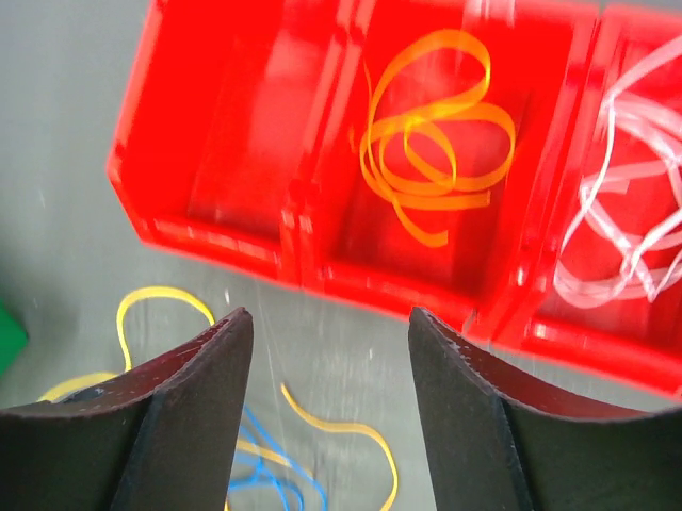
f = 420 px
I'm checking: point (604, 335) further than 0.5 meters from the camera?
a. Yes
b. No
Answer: b.
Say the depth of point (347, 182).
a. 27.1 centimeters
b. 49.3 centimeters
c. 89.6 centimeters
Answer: a.
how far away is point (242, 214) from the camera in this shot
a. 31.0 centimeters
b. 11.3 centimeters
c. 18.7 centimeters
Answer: a.
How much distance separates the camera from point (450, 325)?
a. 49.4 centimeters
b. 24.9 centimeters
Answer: b.
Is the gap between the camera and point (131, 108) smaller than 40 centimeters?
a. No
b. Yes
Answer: b.
